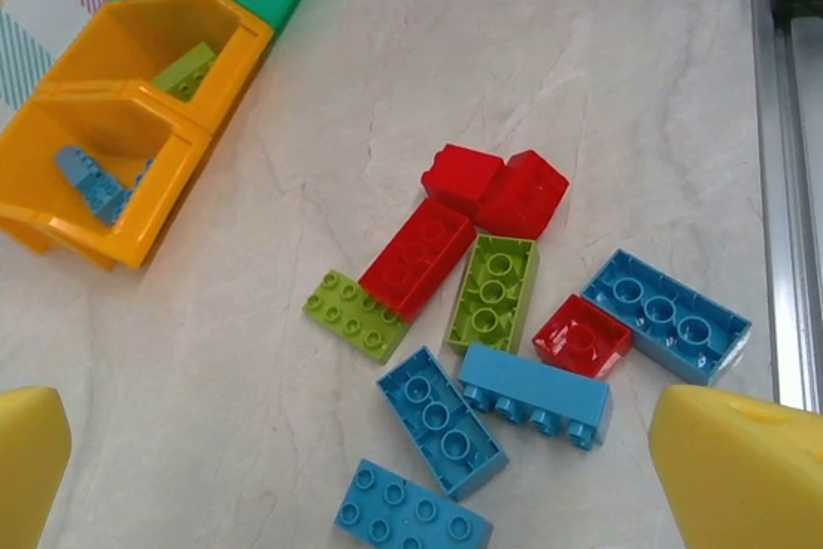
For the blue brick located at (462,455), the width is 3.1 centimetres.
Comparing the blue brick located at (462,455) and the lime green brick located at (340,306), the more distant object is the lime green brick.
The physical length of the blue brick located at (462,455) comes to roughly 6.6 centimetres.
